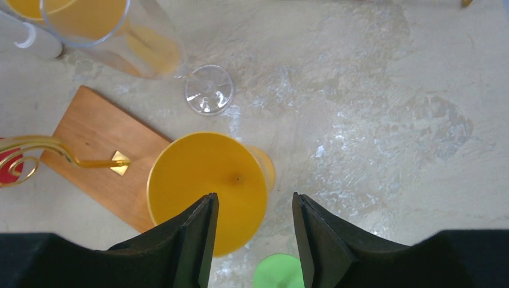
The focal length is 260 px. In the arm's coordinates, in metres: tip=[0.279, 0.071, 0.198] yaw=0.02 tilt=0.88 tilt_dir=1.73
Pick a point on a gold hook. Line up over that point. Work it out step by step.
Gold hook: at (27, 143)
Spot straight below the gripper: (261, 189)
Offset right in the picture ~ -0.195 m
Offset up in the picture ~ 0.032 m
Picture right, in the arm's axes = (cos(yaw), sin(yaw)) = (cos(0.02), sin(0.02)) = (1.000, 0.020)
Picture up, in the arm's axes = (-sin(yaw), cos(yaw)) = (-0.020, 1.000)
Move = offset right * picture right + offset up * picture up = -0.195 * (1.000, 0.020) + 0.032 * (-0.020, 1.000) = (-0.196, 0.028) m
Goal = tip + move = (0.279, 0.071) + (-0.196, 0.028) = (0.083, 0.099) m
Distance to move = sqrt((-0.196)**2 + 0.028**2) = 0.198 m
Lined up before the move (within 0.02 m)? 0.198 >= 0.02, so no
